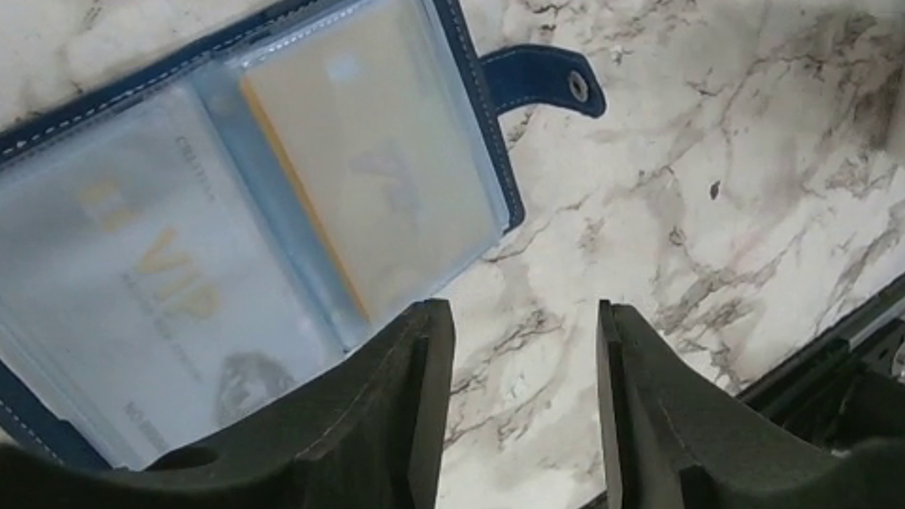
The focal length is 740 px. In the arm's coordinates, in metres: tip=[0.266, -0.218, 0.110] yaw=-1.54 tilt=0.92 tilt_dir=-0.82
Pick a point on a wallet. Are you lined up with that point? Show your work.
Wallet: at (180, 244)
Going straight down, the gripper lands at: (319, 225)
Offset right in the image ~ -0.036 m
Offset up in the image ~ 0.004 m
Image right, in the arm's axes = (cos(yaw), sin(yaw)) = (cos(-1.54), sin(-1.54)) = (0.031, -1.000)
Image up, in the arm's axes = (-sin(yaw), cos(yaw)) = (1.000, 0.031)
Move = offset right * image right + offset up * image up = -0.036 * (0.031, -1.000) + 0.004 * (1.000, 0.031) = (0.003, 0.036) m
Goal = tip + move = (0.266, -0.218) + (0.003, 0.036) = (0.269, -0.182) m
Distance to move = sqrt(0.003**2 + 0.036**2) = 0.036 m
Lined up (within 0.02 m)? 0.036 >= 0.02, so no
